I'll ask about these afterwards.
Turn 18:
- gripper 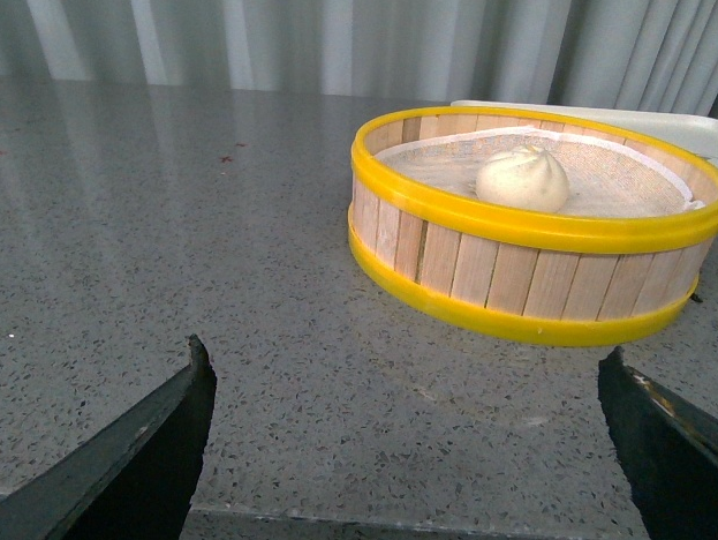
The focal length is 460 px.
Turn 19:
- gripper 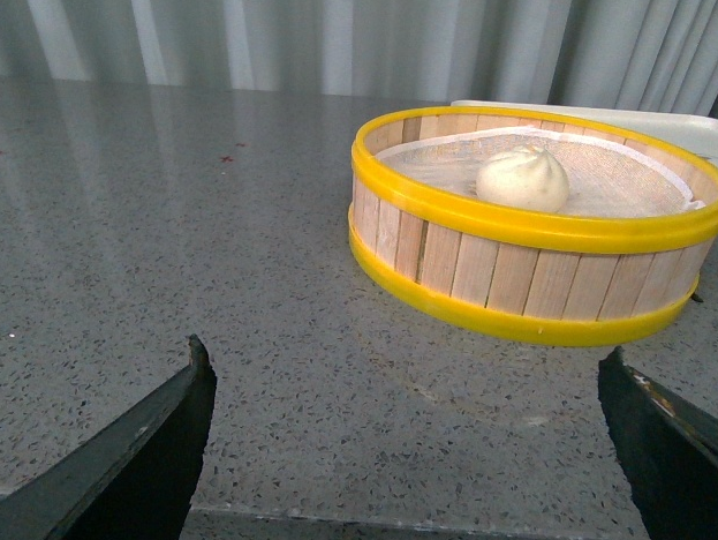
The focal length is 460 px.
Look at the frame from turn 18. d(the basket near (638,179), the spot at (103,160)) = 0.45 m.
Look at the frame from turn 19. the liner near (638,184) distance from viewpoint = 0.33 m.
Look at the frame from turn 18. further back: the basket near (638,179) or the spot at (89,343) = The basket near (638,179).
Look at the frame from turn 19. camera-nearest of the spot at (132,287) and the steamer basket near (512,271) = The steamer basket near (512,271).
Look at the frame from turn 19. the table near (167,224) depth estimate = 0.32 m.
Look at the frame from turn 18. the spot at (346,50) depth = 0.70 m.
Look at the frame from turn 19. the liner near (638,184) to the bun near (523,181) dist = 0.12 m.
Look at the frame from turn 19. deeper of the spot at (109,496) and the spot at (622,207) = The spot at (622,207).
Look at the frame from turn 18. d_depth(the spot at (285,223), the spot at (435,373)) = 0.13 m.
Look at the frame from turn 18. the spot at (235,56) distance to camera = 0.72 m.
